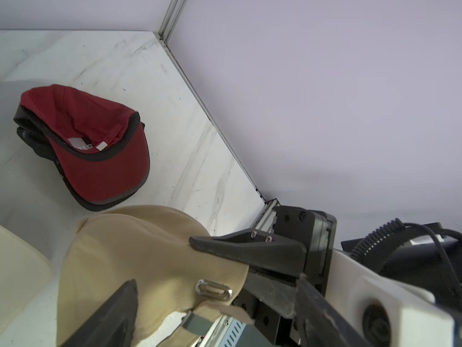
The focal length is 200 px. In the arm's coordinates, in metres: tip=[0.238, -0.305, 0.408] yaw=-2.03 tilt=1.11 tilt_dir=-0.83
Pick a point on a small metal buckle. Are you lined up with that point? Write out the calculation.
Small metal buckle: at (208, 289)
Going straight down, the gripper lands at: (171, 295)
Error right in the picture ≈ 0.021 m
Error up in the picture ≈ 0.003 m
Picture right, in the arm's axes = (cos(yaw), sin(yaw)) = (cos(-2.03), sin(-2.03)) = (-0.443, -0.896)
Picture up, in the arm's axes = (-sin(yaw), cos(yaw)) = (0.896, -0.443)
Move = error right × picture right + error up × picture up = 0.021 × (-0.443, -0.896) + 0.003 × (0.896, -0.443) = (-0.007, -0.020) m
Target = tip + move = (0.238, -0.305) + (-0.007, -0.020) = (0.231, -0.325) m
Length of the move = √((-0.007)² + (-0.020)²) = 0.021 m
Lined up (within 0.02 m)? 0.021 ≥ 0.02, so no
